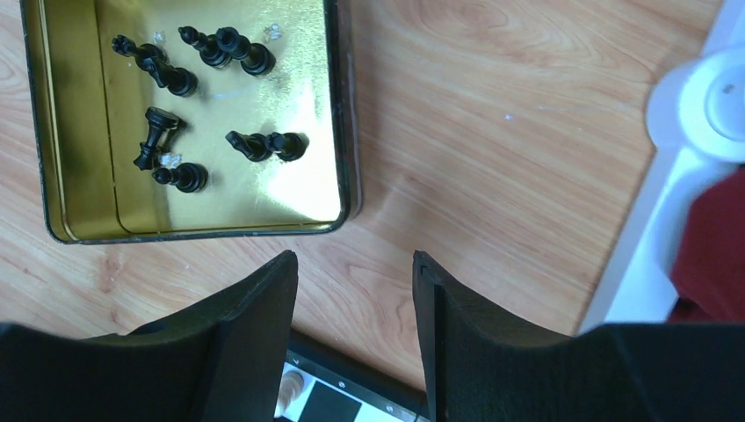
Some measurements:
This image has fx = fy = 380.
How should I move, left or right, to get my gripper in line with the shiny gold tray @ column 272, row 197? From what I can see, left.
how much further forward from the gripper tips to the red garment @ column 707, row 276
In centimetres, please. About 0.6 centimetres.
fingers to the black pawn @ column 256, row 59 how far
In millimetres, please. Distance is 149 millimetres.
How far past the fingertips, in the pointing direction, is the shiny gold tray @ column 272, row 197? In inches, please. It's 3.2 inches.
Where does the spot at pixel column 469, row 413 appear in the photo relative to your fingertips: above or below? In the photo, the spot at pixel column 469, row 413 is below the fingertips.
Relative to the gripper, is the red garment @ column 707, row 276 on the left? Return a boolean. false
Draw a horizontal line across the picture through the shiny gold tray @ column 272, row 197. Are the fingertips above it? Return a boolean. False.
